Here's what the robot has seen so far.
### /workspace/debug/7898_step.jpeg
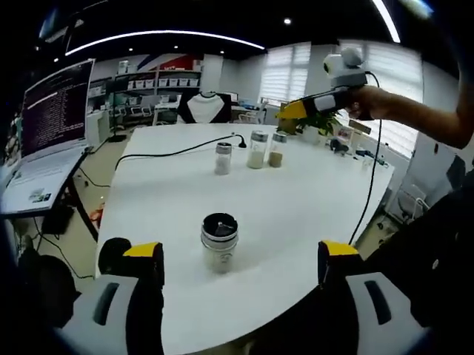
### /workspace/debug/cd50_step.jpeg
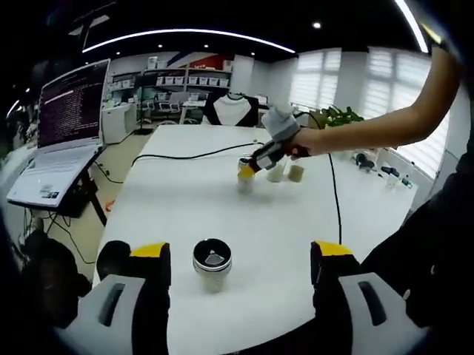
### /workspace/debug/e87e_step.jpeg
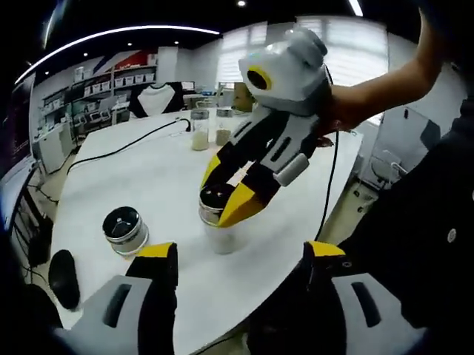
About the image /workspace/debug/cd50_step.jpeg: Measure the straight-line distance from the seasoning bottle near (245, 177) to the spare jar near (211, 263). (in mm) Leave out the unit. 263
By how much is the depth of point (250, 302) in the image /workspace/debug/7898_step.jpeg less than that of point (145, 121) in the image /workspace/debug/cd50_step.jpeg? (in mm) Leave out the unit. 3580
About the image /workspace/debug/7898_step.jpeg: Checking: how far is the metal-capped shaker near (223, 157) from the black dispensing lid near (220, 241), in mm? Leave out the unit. 306
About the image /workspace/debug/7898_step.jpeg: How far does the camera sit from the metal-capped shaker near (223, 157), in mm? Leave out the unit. 439
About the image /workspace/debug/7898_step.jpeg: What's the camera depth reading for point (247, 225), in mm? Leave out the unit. 297
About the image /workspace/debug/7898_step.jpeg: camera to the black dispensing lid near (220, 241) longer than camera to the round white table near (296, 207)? No
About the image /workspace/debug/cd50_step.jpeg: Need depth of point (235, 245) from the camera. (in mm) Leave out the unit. 269
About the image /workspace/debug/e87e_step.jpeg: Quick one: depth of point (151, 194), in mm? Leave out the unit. 269
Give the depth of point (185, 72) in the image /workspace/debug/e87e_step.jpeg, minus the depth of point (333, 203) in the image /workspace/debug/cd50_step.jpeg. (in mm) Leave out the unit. 3869
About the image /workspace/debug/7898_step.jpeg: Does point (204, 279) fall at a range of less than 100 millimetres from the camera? No
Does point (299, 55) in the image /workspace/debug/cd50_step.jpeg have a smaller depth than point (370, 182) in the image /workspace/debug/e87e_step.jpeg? No
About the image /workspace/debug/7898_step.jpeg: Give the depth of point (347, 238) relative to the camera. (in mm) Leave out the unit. 279
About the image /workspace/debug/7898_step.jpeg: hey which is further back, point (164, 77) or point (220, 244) point (164, 77)
